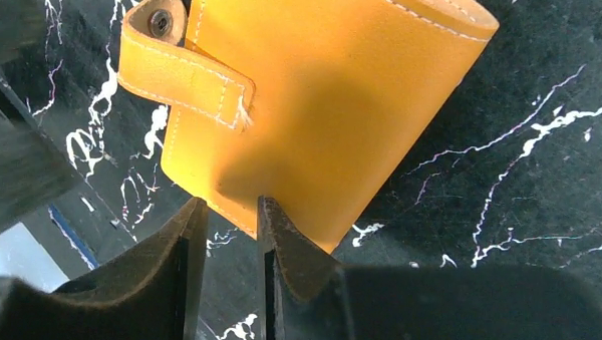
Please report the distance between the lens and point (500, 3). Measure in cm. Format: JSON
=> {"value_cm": 10.7}
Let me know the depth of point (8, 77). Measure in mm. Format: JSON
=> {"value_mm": 250}
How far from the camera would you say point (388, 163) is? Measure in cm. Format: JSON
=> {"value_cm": 12.3}
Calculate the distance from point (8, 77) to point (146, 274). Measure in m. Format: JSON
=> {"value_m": 0.243}
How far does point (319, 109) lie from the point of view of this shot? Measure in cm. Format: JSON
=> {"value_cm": 12.0}
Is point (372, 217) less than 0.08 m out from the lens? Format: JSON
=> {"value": false}
